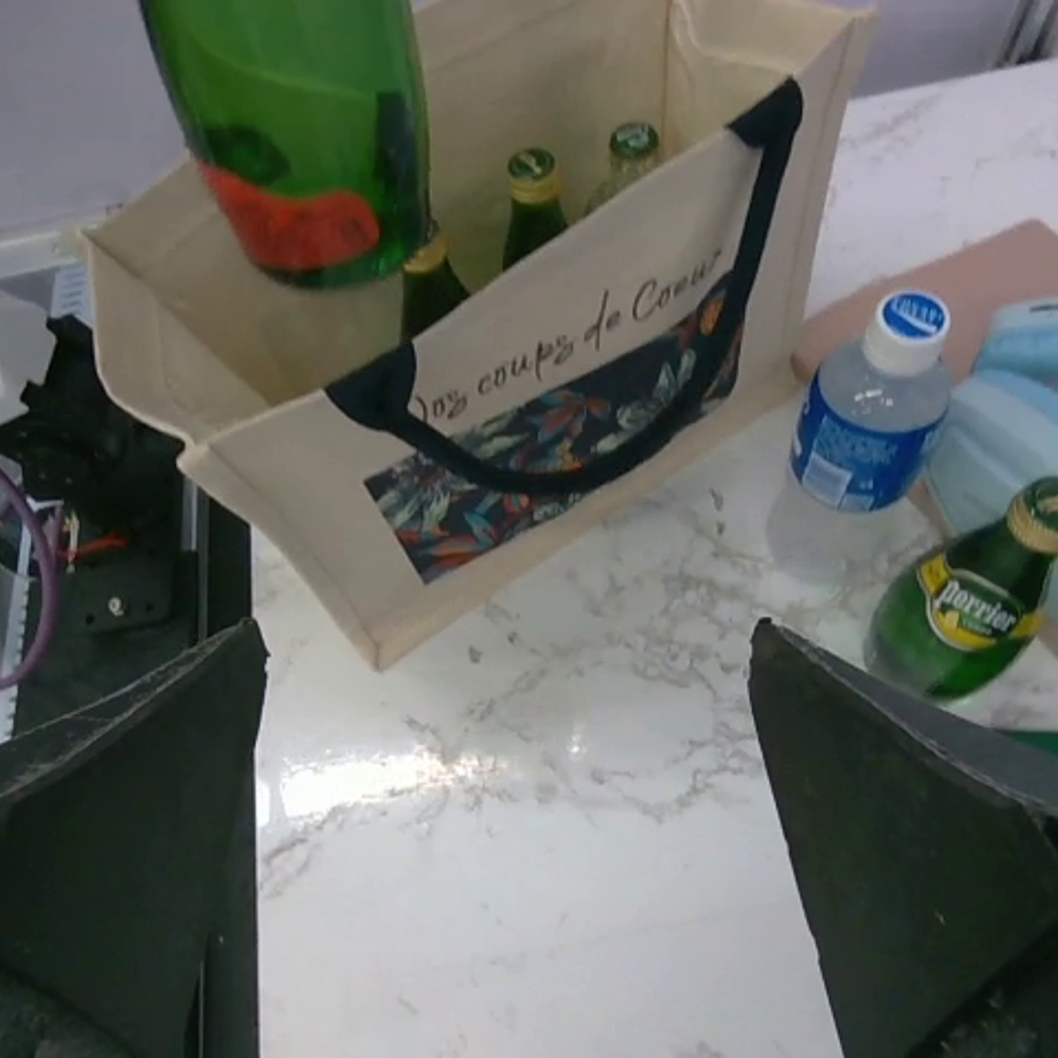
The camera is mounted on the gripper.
[INFO] the bottle cap located at column 904, row 340 aperture needed: 1.1in
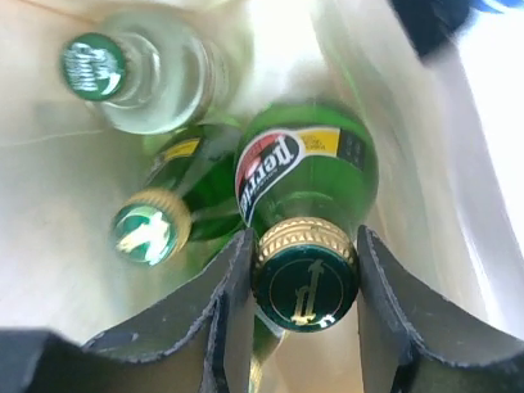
[INFO] the green bottle located at column 307, row 176 aperture needed: 1.7in
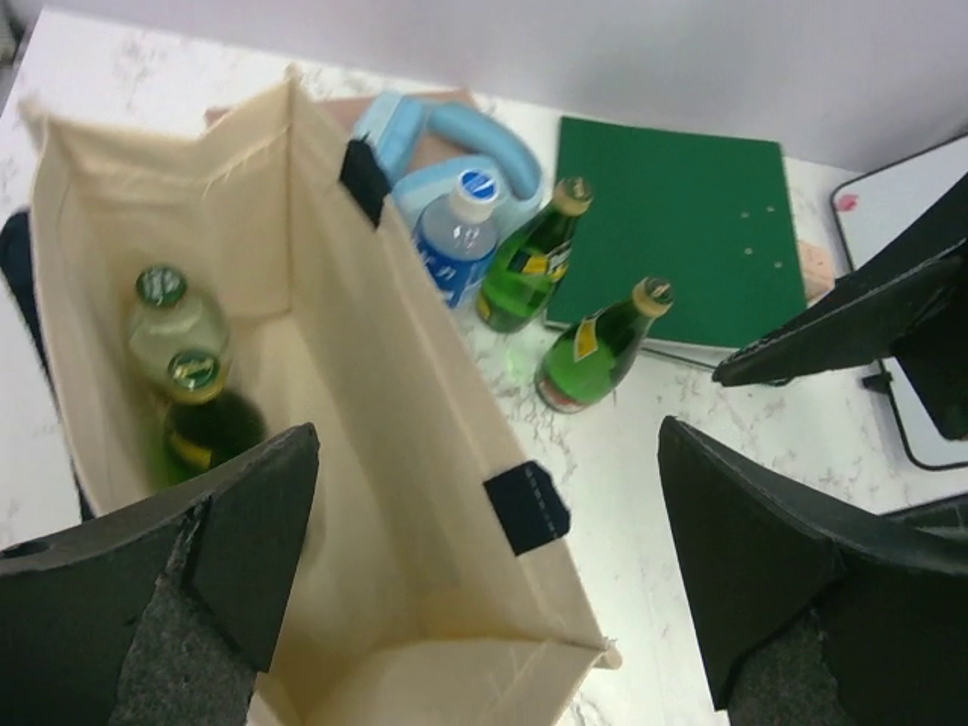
[INFO] the gold cap located at column 572, row 192 aperture needed: 1.2in
